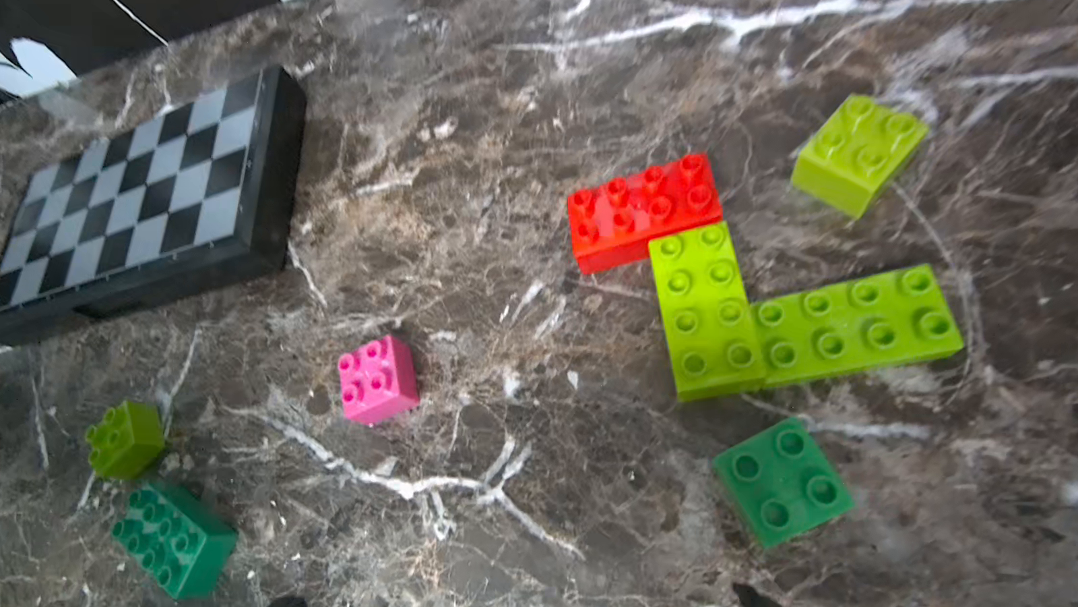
To set a sponge in the opposite half of the image from the small lime brick seen at (124, 440), should the robot put it in the right or left half? Format: JSON
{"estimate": "right"}
To carry the dark green square brick seen at (781, 483) over to the small lime brick seen at (124, 440), should the arm head toward the left side of the frame? Format: JSON
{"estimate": "yes"}
From the camera's view, which side of the long dark green brick seen at (174, 541) should you push, right or left, to slide it toward the red brick seen at (643, 210)? Format: JSON
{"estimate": "left"}
To keep the dark green square brick seen at (781, 483) in view, which half of the photo should you cover, the right or left? Format: JSON
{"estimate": "left"}
Sweeping sideways from the photo's centre, which direction gets you to the edge without ever passing the chequered board seen at (144, 197), left or right? Format: JSON
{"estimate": "right"}
Loading items starting from the right side of the image, is the red brick seen at (643, 210) loaded after or before the long dark green brick seen at (174, 541)? Format: JSON
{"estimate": "before"}
